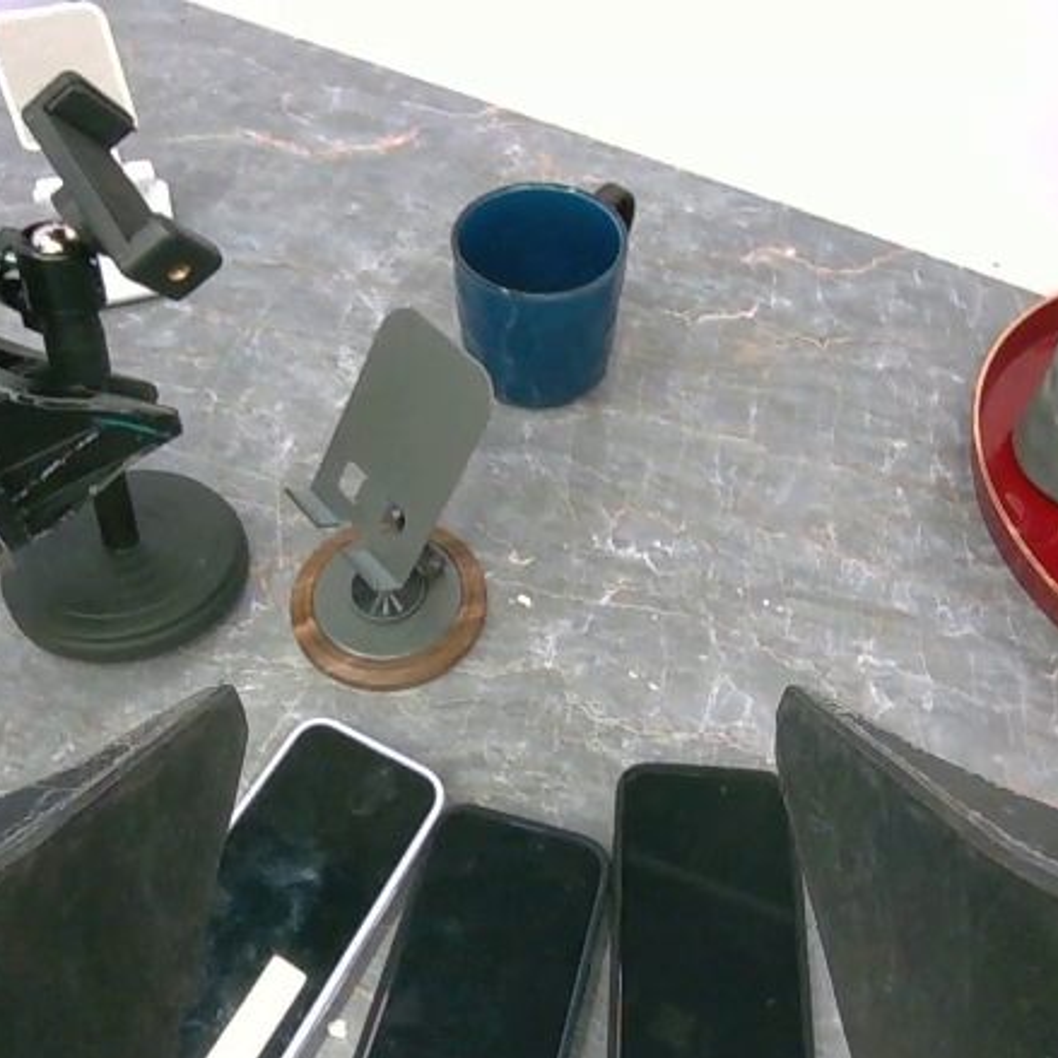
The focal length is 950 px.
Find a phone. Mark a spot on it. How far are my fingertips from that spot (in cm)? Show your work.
Where the fingertips would meet: pixel (509, 712), depth ~ 14.9 cm
Phone: pixel (480, 994), depth ~ 35.2 cm
Ahead = object depth - fingertip depth = 35.2 - 14.9 = 20.3 cm
Right of the fingertips ~ -1.3 cm
Down from the fingertips ~ 13.4 cm
Distance = sqrt(ahead**2 + right**2 + down**2) = sqrt(20.3**2 + (-1.3)**2 + 13.4**2) = 24.4 cm
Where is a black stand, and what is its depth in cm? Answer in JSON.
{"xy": [136, 572], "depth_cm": 44.0}
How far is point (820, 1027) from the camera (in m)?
0.355
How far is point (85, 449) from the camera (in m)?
0.371
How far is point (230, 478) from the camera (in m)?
0.497
